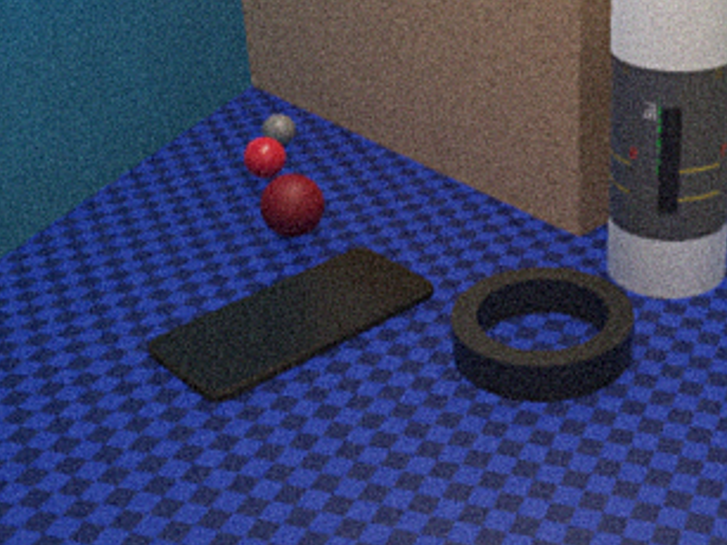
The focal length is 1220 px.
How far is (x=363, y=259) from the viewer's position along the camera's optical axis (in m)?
0.794

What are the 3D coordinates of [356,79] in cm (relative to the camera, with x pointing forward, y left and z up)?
(96.1, 0.5, 15.2)

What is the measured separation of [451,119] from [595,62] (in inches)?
5.87

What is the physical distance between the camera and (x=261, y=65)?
1.071m

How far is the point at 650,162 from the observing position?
2.283 feet

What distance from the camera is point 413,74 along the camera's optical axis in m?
0.898

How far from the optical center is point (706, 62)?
0.660m

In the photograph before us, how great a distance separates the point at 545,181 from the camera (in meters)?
0.819

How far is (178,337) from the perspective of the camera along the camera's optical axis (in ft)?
2.403

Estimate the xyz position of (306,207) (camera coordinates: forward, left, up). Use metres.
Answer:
(0.820, 0.036, 0.044)

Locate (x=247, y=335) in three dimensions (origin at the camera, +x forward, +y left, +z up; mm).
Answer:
(728, 65, -35)

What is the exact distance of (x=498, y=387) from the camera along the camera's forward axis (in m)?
0.664

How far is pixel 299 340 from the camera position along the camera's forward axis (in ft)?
2.358
